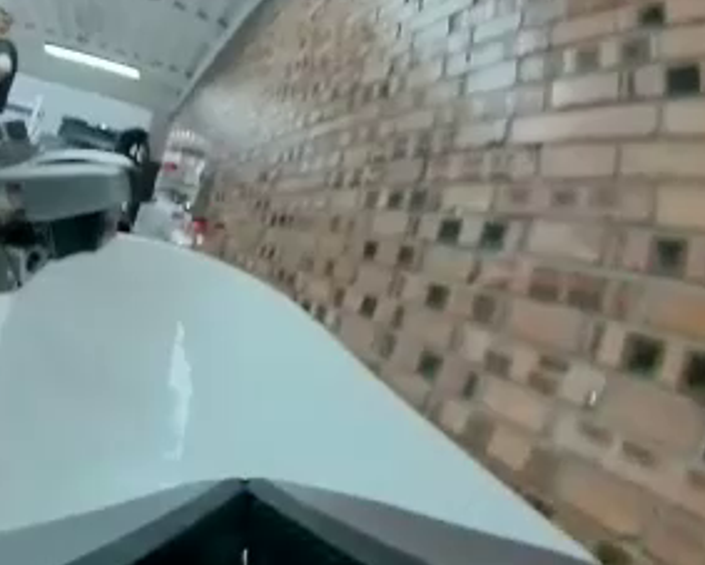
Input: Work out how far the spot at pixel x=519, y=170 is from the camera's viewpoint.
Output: 60.9 centimetres
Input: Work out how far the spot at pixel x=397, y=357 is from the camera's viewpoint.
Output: 71.9 centimetres
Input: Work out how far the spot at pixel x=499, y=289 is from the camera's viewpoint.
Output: 59.5 centimetres
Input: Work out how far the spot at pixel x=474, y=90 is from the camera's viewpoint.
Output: 71.0 centimetres
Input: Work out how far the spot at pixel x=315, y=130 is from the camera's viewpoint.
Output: 120.8 centimetres
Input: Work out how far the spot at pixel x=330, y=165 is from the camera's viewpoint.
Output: 108.4 centimetres
